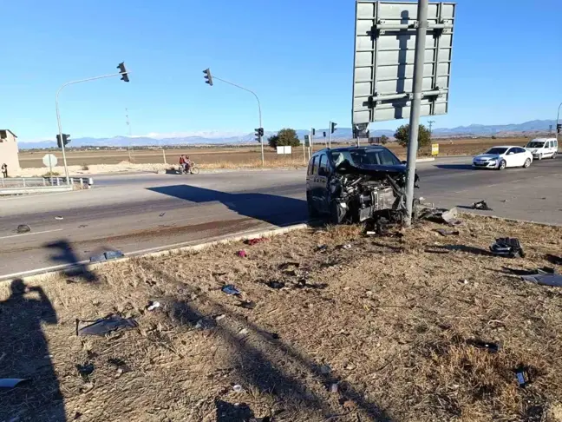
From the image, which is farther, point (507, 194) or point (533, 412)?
point (507, 194)

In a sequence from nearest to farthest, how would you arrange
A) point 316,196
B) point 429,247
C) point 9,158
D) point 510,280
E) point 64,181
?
point 510,280, point 429,247, point 316,196, point 64,181, point 9,158

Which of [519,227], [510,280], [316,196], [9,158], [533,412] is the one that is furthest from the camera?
[9,158]

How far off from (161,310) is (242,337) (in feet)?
4.04

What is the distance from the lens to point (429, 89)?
8414 millimetres

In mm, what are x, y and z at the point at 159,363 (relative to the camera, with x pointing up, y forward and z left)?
(-1271, 3371, 1018)

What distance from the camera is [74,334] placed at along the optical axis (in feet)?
13.1

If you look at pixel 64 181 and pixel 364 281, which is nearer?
pixel 364 281

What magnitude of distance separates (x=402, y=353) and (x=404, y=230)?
188 inches

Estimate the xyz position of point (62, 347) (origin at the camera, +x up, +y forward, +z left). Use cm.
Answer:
(-126, 372, 201)

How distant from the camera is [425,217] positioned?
8.84m

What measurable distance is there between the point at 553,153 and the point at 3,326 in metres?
40.9

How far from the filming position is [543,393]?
2742 millimetres

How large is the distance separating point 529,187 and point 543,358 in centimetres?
1551

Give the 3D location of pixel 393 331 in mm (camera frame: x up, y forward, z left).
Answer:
(-1122, 3770, -1049)

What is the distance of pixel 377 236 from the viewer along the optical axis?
7699 mm

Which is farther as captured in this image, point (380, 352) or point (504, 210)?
point (504, 210)

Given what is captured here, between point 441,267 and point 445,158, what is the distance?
1551 inches

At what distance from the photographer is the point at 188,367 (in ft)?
10.8

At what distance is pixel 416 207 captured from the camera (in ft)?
28.4

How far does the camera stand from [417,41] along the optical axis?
762cm

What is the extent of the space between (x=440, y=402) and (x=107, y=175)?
34296mm

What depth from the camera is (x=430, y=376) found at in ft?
9.95
